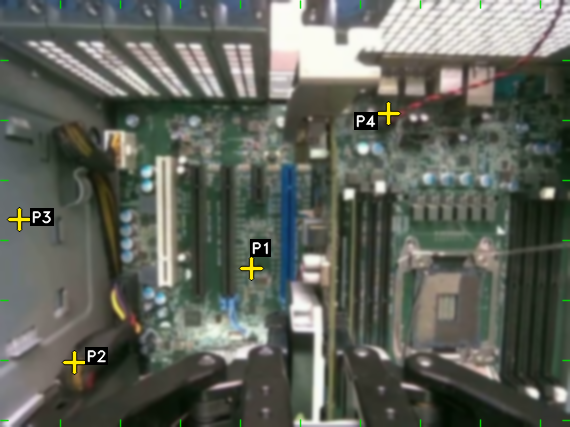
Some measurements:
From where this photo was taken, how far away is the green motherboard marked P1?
24.8 centimeters.

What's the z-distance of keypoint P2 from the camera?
17.8 centimeters.

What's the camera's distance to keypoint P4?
24.6 centimeters.

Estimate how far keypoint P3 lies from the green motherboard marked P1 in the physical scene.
13.6 centimeters.

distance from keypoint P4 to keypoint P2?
24.0 centimeters.

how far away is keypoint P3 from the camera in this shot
15.7 centimeters.

